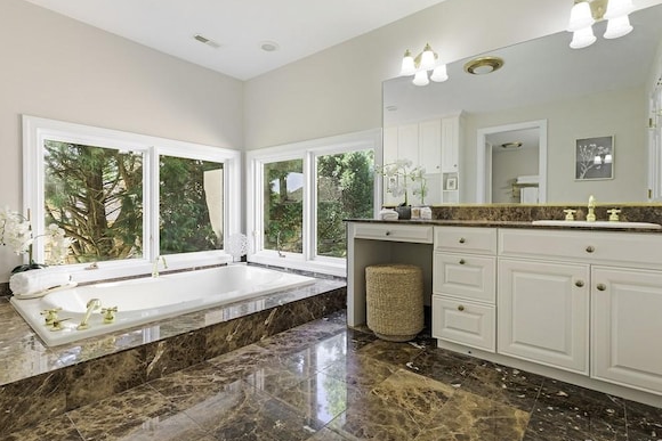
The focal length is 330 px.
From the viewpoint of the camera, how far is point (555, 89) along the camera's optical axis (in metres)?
2.11

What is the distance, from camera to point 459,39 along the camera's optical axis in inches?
97.6

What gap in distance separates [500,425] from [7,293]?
3.40 metres

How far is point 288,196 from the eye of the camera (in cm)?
389

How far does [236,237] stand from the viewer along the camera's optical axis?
155 inches

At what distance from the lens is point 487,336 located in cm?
192

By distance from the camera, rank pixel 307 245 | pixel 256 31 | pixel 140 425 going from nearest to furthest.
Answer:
1. pixel 140 425
2. pixel 256 31
3. pixel 307 245

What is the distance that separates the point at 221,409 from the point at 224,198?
2951 mm

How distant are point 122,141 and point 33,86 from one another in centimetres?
70

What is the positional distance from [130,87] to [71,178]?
979 millimetres

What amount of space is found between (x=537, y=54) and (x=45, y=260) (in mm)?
4039

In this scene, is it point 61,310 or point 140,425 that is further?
point 61,310

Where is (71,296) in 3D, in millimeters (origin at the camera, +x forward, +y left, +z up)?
(2539, 1917, -564)

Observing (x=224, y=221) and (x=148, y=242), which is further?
(x=224, y=221)

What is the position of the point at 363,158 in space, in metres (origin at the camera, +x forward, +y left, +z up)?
(3.22, -0.32, 0.60)

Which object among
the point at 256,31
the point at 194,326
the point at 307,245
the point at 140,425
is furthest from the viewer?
the point at 307,245

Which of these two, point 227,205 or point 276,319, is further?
point 227,205

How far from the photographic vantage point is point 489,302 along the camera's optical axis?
1.91m

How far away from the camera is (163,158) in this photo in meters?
3.51

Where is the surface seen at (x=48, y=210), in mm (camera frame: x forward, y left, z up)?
(2844, 2340, 87)

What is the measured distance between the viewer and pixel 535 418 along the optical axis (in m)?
1.42

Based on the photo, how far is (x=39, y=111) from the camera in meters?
2.68

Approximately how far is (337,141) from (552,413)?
2.57 meters
